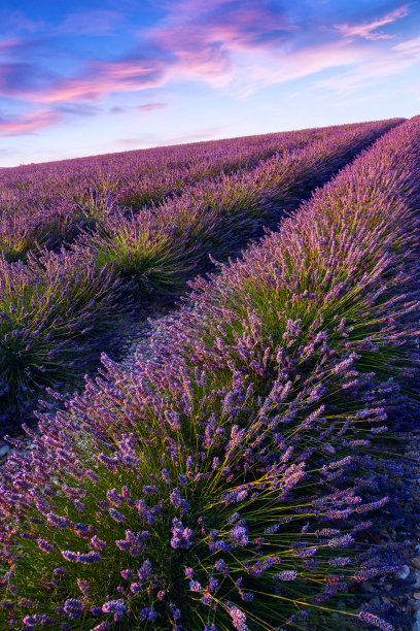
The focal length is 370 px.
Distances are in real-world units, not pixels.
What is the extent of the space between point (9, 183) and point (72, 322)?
387 inches

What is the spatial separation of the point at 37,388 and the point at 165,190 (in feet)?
16.6

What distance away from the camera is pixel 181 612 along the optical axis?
3.90ft

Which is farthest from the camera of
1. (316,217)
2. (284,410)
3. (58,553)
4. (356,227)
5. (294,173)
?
(294,173)

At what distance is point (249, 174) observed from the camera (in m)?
7.11

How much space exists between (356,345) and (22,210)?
5.92 m

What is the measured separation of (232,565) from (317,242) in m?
2.27

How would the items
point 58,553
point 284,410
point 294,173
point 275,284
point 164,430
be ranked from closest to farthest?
point 58,553, point 164,430, point 284,410, point 275,284, point 294,173

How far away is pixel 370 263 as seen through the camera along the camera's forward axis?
285 centimetres

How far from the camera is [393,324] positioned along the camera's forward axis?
2369mm

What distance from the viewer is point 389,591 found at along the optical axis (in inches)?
53.2

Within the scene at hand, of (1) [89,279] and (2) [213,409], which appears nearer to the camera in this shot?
(2) [213,409]

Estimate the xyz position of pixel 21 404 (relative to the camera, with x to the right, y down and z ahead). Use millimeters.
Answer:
(-1446, 682, 2799)

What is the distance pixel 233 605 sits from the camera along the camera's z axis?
101 centimetres

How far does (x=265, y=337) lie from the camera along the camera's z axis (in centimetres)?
207

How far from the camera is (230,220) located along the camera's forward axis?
5.39 metres

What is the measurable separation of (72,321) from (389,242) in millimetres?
2840

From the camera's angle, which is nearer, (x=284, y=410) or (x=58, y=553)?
(x=58, y=553)

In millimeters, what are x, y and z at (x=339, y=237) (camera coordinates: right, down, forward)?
(1046, -630, 2961)

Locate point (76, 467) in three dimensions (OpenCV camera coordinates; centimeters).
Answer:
(-49, 56, 135)

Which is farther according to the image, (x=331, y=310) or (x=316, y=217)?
(x=316, y=217)

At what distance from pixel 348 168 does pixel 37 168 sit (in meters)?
14.4

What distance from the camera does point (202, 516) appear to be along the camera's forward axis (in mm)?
1335
